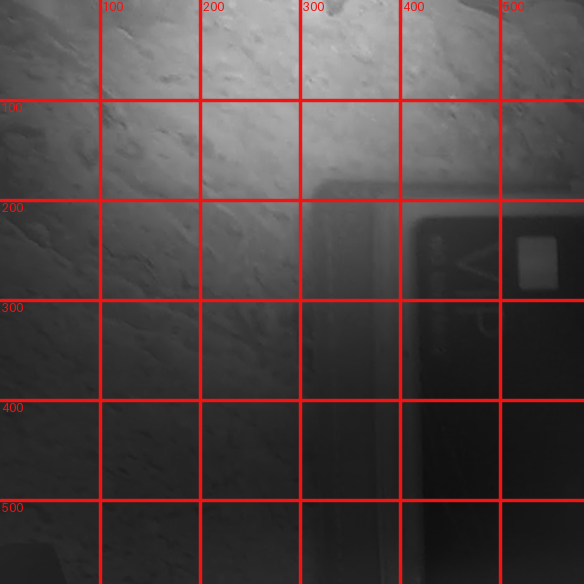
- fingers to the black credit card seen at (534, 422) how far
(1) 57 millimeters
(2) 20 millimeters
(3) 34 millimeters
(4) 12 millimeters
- 1
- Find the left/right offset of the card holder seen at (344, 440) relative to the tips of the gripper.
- left: 8 millimeters
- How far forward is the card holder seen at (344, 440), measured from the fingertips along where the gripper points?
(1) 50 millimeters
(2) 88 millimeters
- 1
